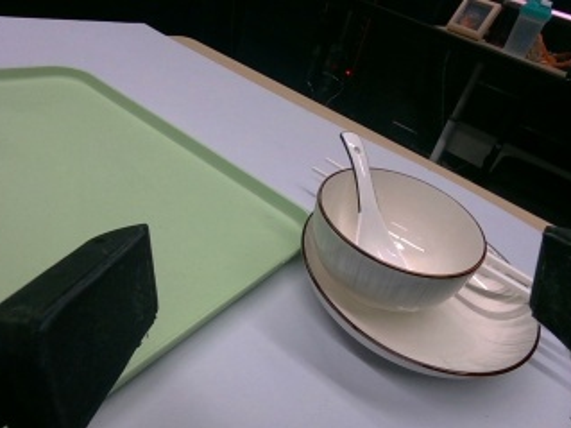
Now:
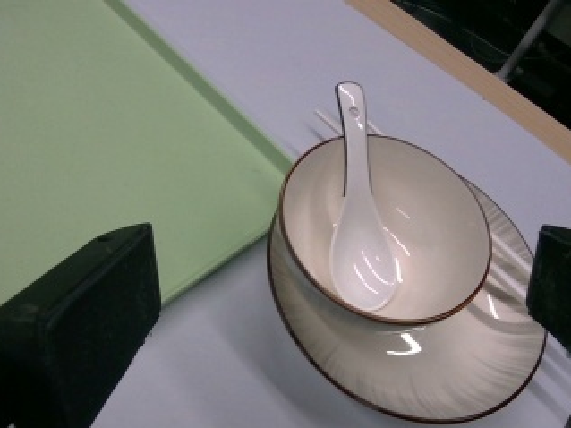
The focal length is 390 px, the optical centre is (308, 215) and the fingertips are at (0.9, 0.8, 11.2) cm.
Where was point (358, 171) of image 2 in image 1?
[367, 192]
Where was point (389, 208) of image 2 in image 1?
[390, 223]
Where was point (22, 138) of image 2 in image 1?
[59, 194]
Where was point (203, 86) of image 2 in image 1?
[213, 158]
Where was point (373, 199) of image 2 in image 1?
[380, 214]
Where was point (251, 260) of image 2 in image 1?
[281, 280]
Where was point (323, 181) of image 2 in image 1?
[340, 202]
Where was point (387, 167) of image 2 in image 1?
[385, 193]
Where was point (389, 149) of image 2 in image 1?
[385, 178]
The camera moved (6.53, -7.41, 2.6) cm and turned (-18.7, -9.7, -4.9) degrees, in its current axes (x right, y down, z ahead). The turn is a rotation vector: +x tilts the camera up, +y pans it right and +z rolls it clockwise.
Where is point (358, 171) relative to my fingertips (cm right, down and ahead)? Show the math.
Match in image 1: (367, 192)
Lens distortion: small
Corrected for the turn = (367, 192) rotated by (18.7, 9.7, 4.9) degrees = (453, 62)
Disparity in y = 62 − 171 = -109 px
Pixels from centre = 62 − 215 = -153 px
Depth = (focal length × move down − pixels from centre × move ahead) / disparity = (390 × (-7.41) − (-153) × 2.6) / (-109) = (-2889.9 − (-397.8)) / (-109) = -2492.1 / (-109) = 22.9 cm
Right of the camera = (x − centre x) × depth / focal length = (358 − 308) × 22.9 / 390 = 2.9 cm
Down from the camera = (y − centre y) × depth / focal length = (171 − 215) × 22.9 / 390 = -2.6 cm
Offset = (right, down, depth) − fingertips = (2.9, -2.6, 22.9) − (0.9, 0.8, 11.2) = (2.0, -3.4, 11.7) cm
Is that point where the fingertips would close? no
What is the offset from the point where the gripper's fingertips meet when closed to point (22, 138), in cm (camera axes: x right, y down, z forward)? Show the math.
Match in image 1: (59, 194)
Lens distortion: small
Corrected for the turn = (59, 194) rotated by (18.7, 9.7, 4.9) degrees = (137, 48)
Disparity in x = 137 − 22 = 115 px
Pixels from centre = 137 − 308 = -171 px
Depth = (focal length × move right − pixels from centre × move ahead) / disparity = (390 × 6.53 − (-171) × 2.6) / 115 = (2546.7 − (-444.6)) / 115 = 2991.3 / 115 = 26.0 cm
Right of the camera ≈ -19.3 cm
Down from the camera ≈ -5.2 cm
Offset = (right, down, depth) − fingertips = (-19.3, -5.2, 26.0) − (0.9, 0.8, 11.2) = (-20.2, -6.0, 14.8) cm
Is that point where the fingertips would close? no
